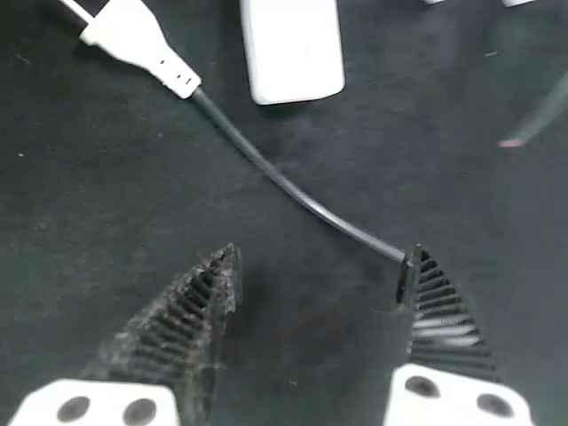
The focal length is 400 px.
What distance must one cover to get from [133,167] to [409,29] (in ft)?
0.415

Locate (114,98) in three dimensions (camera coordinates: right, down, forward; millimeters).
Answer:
(-59, -39, 145)

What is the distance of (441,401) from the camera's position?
0.239 ft

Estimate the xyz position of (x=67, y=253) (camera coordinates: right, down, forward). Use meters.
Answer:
(-0.081, 0.018, 0.154)

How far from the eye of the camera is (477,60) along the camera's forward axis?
18.4 centimetres

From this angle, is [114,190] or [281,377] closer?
[114,190]

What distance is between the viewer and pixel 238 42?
0.153 metres

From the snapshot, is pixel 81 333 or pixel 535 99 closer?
pixel 81 333

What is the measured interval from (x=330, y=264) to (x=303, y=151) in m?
0.055

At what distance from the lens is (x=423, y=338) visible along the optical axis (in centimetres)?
9.1

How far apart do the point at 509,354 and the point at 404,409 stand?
0.677 feet

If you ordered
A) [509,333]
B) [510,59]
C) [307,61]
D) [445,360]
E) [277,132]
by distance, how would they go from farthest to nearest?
[509,333]
[510,59]
[277,132]
[307,61]
[445,360]

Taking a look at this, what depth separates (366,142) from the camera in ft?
0.582

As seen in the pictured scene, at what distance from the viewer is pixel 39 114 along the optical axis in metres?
0.140

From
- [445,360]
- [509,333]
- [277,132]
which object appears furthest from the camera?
[509,333]

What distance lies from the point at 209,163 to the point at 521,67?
15.3cm

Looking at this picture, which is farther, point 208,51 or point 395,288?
point 395,288

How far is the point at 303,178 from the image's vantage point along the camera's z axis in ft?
0.569

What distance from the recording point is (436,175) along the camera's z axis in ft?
0.630

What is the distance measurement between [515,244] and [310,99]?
0.140 m

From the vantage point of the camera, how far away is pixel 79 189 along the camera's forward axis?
0.491 feet

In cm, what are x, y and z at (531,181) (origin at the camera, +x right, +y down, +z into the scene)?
(13.0, -1.3, 20.9)

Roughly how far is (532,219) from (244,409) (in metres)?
0.178
